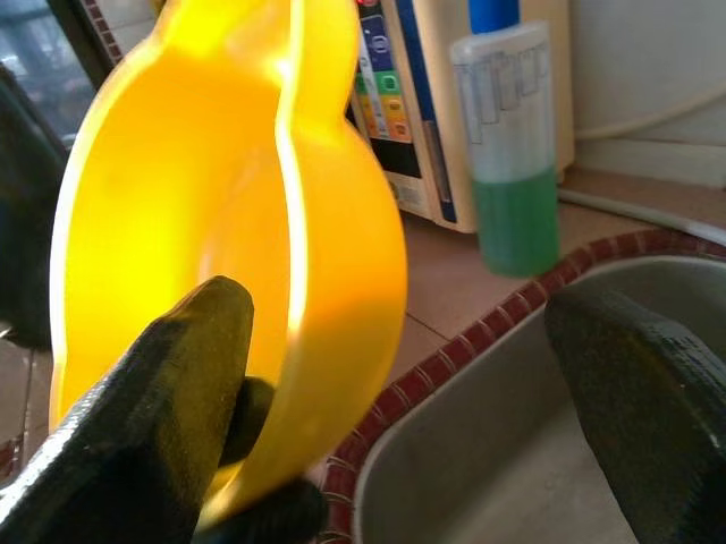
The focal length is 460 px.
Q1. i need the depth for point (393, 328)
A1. 3.9 inches

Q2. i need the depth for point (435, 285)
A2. 14.9 inches

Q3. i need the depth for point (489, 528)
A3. 13.4 inches

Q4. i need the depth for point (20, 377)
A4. 17.6 inches

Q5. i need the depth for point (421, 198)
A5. 16.2 inches

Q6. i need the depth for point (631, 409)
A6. 2.8 inches

